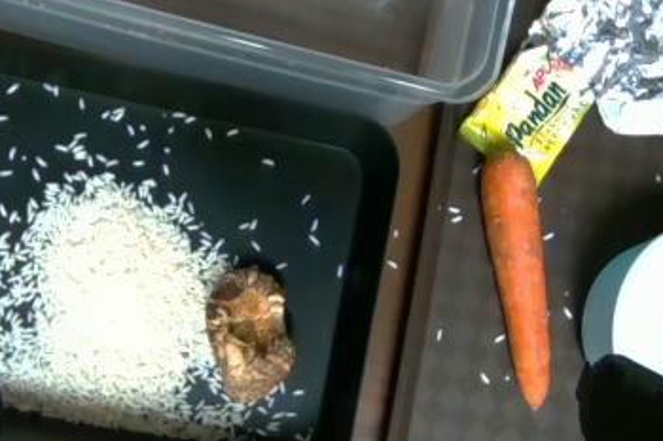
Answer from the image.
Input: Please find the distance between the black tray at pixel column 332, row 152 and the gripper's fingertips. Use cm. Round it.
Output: 25 centimeters
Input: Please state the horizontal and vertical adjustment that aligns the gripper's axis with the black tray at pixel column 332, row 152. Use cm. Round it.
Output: 2 centimeters right, 7 centimeters down
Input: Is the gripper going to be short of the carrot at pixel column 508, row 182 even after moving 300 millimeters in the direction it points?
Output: no
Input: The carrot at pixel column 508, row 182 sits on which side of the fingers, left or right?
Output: right
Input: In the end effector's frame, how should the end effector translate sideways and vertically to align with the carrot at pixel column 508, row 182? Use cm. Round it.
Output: 11 centimeters right, 7 centimeters down
